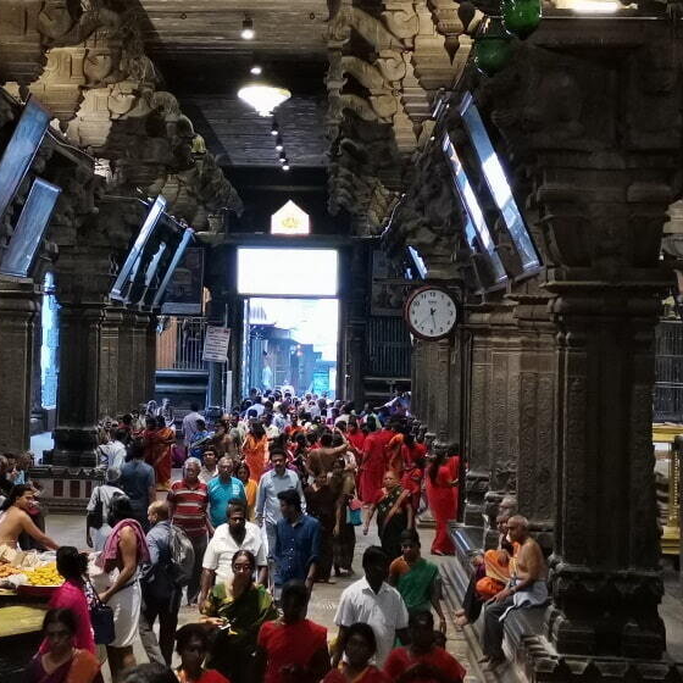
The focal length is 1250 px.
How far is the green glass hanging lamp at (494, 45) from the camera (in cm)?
650.8
